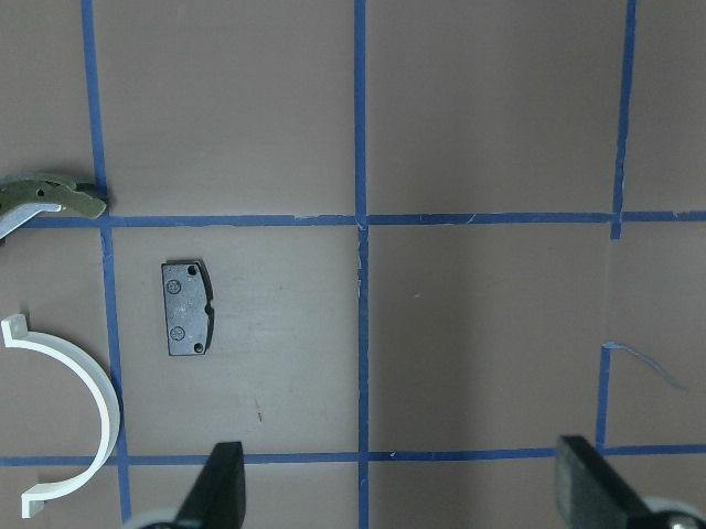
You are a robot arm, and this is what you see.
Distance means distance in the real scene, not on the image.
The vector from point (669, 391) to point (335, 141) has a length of 0.42 m.
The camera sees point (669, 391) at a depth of 0.52 m.
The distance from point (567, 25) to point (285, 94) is 0.26 m.
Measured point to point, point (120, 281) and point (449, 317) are 0.32 m apart.
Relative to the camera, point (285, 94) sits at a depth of 0.46 m.
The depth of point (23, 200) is 0.45 m.
